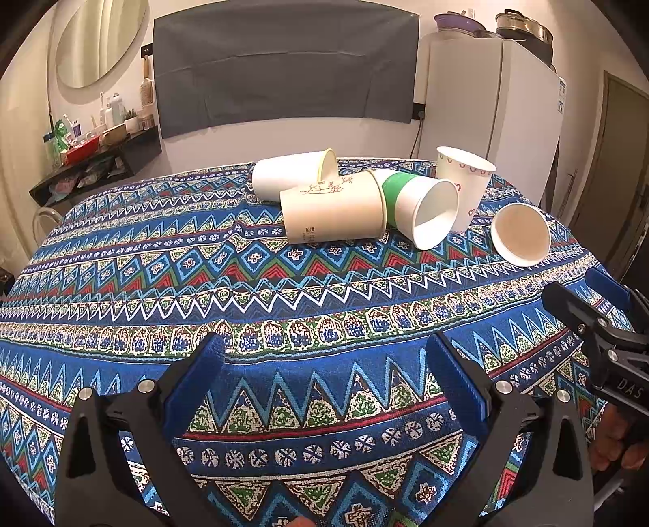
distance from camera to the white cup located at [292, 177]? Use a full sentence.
Seen from the camera, the white cup located at [292, 177] lies at a depth of 25.7 cm.
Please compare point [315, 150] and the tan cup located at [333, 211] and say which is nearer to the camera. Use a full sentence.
The nearer to the camera, of point [315, 150] and the tan cup located at [333, 211], is the tan cup located at [333, 211].
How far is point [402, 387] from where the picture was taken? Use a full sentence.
Looking through the camera, point [402, 387] is about 13.3 cm away.
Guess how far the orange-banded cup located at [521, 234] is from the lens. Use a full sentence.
The distance from the camera to the orange-banded cup located at [521, 234] is 22.4 cm.
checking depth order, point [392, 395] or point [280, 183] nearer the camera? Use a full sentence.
Depth-wise, of point [392, 395] and point [280, 183], the nearer is point [392, 395].
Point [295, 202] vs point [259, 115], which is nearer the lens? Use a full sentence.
Comparing point [295, 202] with point [259, 115], the nearer to the camera is point [295, 202].
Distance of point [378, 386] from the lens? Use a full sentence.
The depth of point [378, 386] is 13.5 cm.
